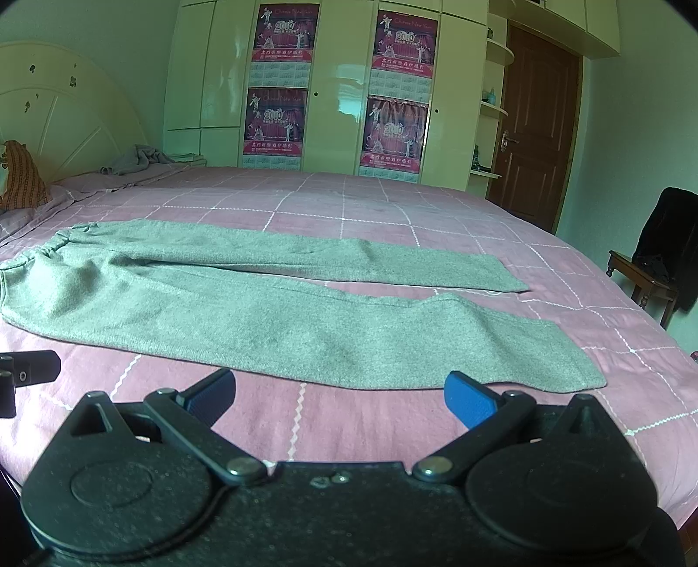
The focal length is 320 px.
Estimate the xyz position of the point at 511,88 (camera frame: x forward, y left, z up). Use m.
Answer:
(2.123, -1.500, 1.861)

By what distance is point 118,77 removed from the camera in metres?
1.197

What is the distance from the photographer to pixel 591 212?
2.230 m

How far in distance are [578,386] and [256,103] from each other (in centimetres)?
230.7

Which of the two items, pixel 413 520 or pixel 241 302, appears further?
pixel 241 302

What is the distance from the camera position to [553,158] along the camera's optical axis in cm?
237.4

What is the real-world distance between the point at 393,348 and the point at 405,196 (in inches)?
35.06

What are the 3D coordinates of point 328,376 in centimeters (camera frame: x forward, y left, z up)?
(27.1, 1.1, -6.7)

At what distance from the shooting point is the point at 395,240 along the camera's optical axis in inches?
24.81

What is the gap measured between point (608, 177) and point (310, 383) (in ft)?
10.305

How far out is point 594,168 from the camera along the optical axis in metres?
2.136

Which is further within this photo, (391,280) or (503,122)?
(503,122)

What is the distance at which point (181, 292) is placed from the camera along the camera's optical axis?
359 millimetres

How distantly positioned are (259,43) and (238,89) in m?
0.374

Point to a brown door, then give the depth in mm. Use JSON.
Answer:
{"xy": [532, 131], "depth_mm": 2283}

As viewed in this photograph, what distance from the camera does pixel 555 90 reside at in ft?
6.830

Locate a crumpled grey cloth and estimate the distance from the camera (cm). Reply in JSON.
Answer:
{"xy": [140, 159], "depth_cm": 126.1}

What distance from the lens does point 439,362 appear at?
0.992ft

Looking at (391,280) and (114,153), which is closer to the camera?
(391,280)
